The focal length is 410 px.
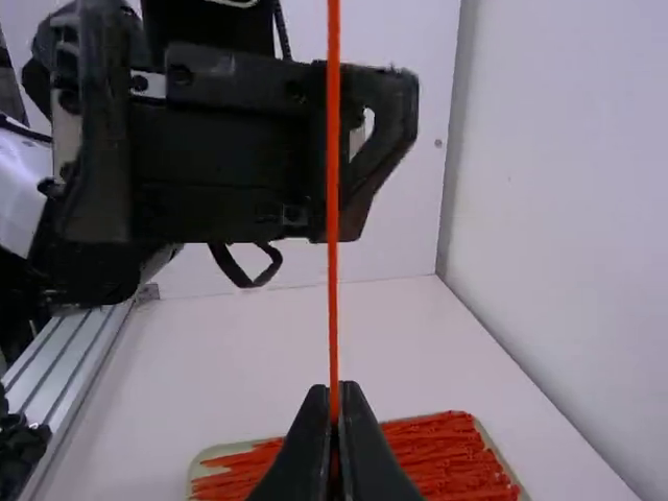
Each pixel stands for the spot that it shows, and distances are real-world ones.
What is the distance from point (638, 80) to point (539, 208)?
21.5 cm

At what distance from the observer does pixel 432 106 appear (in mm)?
820

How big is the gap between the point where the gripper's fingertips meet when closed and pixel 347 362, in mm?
595

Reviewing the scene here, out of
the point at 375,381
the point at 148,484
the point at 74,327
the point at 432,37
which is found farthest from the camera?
the point at 432,37

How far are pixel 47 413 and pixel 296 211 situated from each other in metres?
0.553

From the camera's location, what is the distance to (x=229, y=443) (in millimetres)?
521

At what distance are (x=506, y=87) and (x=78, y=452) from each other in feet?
2.748

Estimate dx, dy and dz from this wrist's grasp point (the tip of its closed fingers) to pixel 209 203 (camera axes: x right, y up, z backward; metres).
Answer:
(-0.045, 0.053, -0.049)

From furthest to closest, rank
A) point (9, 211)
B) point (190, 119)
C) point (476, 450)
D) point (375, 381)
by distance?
point (375, 381), point (476, 450), point (9, 211), point (190, 119)

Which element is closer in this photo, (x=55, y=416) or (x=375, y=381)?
(x=55, y=416)

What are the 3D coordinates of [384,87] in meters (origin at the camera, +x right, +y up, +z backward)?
(0.013, 0.044, -0.108)

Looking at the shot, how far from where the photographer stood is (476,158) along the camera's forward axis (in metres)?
0.802

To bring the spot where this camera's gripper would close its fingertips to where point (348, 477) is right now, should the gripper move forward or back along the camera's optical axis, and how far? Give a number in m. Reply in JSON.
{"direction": "back", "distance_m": 0.037}

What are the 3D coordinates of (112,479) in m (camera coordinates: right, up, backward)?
(-0.261, -0.263, -0.474)

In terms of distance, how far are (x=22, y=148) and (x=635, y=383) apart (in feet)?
2.063

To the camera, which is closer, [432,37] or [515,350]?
[515,350]

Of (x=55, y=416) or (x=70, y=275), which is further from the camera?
(x=55, y=416)

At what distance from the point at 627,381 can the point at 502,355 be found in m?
0.213

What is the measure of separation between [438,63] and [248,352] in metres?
0.648

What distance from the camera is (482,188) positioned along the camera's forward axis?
2.585ft

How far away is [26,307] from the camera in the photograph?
5.399 ft

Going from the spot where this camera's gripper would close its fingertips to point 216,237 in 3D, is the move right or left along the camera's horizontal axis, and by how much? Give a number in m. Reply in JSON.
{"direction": "left", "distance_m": 0.043}

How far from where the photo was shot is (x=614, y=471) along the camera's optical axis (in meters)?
0.513

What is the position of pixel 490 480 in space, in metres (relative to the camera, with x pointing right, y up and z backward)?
(0.177, -0.258, -0.464)

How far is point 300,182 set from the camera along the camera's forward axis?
159mm

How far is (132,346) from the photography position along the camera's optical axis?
0.709 m

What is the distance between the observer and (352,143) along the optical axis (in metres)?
0.144
